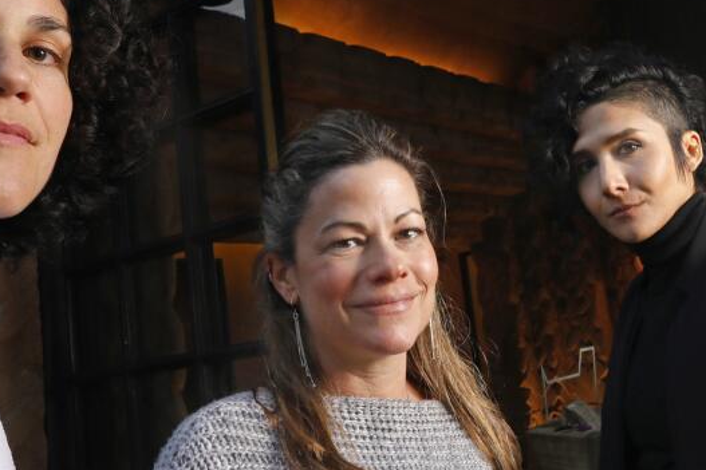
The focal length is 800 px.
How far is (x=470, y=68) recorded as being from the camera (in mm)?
6581

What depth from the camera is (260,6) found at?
7.21ft

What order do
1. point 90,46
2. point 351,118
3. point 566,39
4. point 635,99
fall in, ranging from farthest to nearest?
point 566,39, point 635,99, point 351,118, point 90,46

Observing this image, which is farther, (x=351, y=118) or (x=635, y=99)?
(x=635, y=99)

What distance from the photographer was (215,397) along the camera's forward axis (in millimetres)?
2343

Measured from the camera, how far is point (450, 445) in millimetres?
1199

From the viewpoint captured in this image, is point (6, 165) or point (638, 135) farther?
point (638, 135)

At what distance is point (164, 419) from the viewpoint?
2.51 meters

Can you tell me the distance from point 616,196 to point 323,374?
70 cm

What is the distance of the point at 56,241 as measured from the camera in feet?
3.94

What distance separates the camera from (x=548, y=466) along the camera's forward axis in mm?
5308

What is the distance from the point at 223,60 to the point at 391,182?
4.42 feet

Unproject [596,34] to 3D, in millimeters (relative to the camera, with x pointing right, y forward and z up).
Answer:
(2399, 7578, 1960)

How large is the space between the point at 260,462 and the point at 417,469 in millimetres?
226

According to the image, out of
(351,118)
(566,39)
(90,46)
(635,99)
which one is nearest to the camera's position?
(90,46)

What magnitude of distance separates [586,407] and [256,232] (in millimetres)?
3811

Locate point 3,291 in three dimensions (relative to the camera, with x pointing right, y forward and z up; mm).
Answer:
(-1019, 2599, -173)

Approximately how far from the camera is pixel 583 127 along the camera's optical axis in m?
1.59

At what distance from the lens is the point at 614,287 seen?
7.52 metres

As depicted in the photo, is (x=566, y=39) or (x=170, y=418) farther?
(x=566, y=39)

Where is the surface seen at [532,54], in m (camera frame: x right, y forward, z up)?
(1.64, 7.08, 1.63)

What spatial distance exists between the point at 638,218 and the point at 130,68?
0.94m

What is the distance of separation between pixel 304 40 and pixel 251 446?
3993mm
